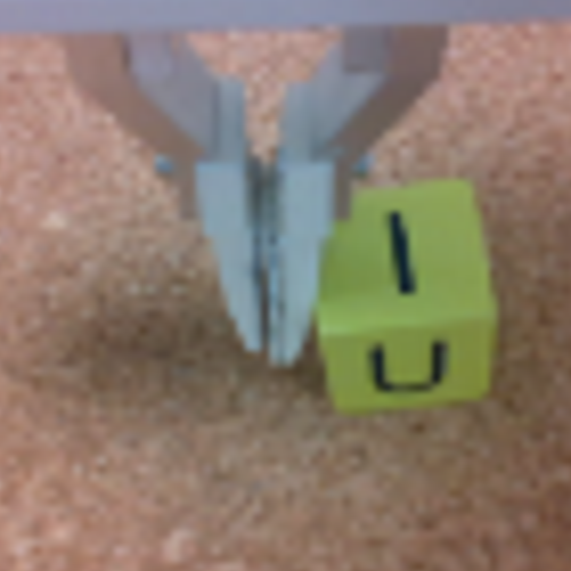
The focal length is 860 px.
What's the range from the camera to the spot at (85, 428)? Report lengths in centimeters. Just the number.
19.8
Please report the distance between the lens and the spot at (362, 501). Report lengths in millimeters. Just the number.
180
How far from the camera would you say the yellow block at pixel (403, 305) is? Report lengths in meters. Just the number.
0.233
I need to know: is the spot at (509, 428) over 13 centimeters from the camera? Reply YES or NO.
YES
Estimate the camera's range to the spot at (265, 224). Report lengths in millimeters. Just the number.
235
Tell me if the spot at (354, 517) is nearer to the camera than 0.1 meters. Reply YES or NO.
NO
